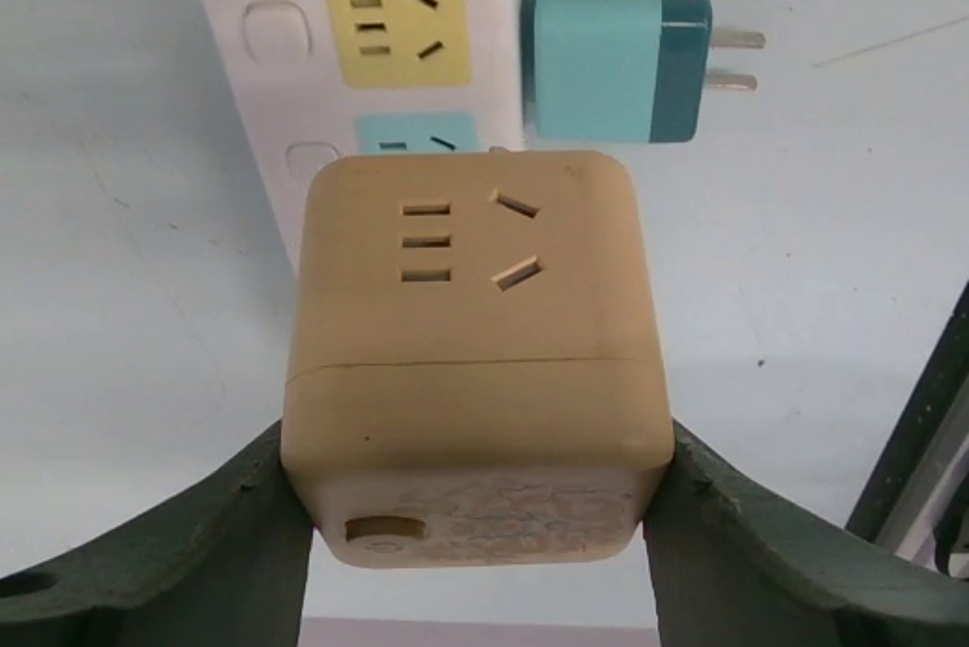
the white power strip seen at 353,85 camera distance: 21.4 centimetres
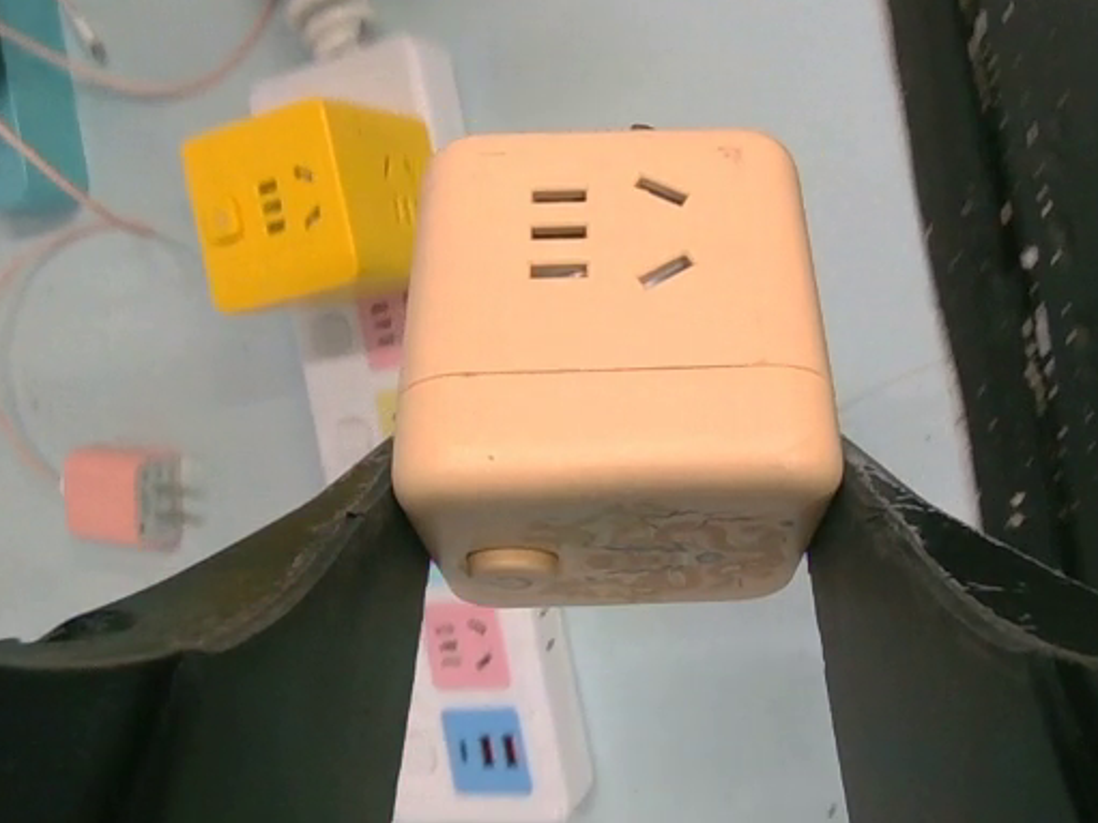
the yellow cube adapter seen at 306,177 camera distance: 28.5 centimetres
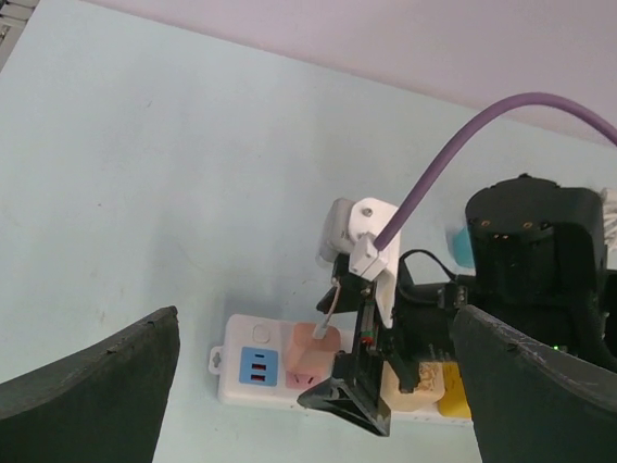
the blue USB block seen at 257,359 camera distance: 42.7 centimetres
